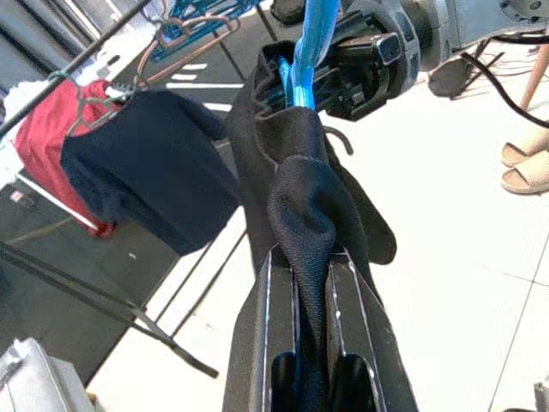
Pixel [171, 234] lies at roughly 100.4 cm from the camera.
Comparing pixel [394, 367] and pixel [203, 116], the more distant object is pixel [203, 116].
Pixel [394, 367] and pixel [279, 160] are 7.3 cm apart.
